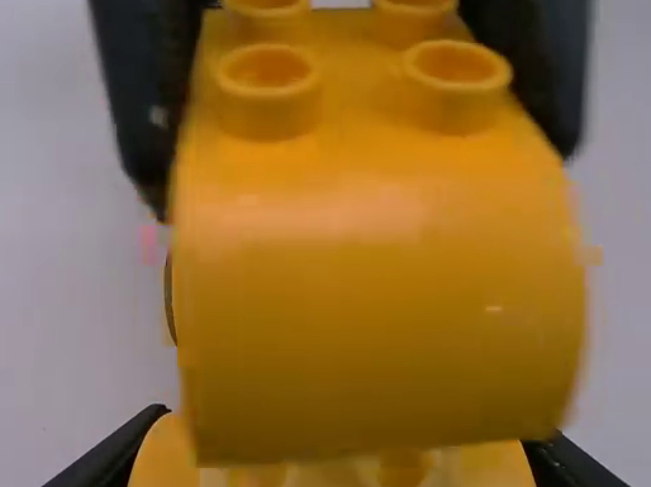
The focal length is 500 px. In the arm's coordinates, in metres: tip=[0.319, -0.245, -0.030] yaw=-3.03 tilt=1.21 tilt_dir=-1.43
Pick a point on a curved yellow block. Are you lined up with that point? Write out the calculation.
Curved yellow block: pixel (383, 309)
Going straight down, the gripper lands at: (332, 429)
Offset right in the picture ≈ 0.008 m
Offset up in the picture ≈ -0.016 m (measured in the arm's xy plane; from this camera angle, the point appears above the landing spot)
Picture right, in the arm's axes = (cos(yaw), sin(yaw)) = (cos(-3.03), sin(-3.03)) = (-0.994, -0.111)
Picture up, in the arm's axes = (-sin(yaw), cos(yaw)) = (0.111, -0.994)
Move = offset right × picture right + offset up × picture up = 0.008 × (-0.994, -0.111) + (-0.016) × (0.111, -0.994) = (-0.010, 0.015) m
New position = tip + move = (0.319, -0.245) + (-0.010, 0.015) = (0.309, -0.230) m
Length of the move = √((-0.010)² + 0.015²) = 0.018 m
Lined up (within 0.02 m)? 0.018 < 0.02, so yes
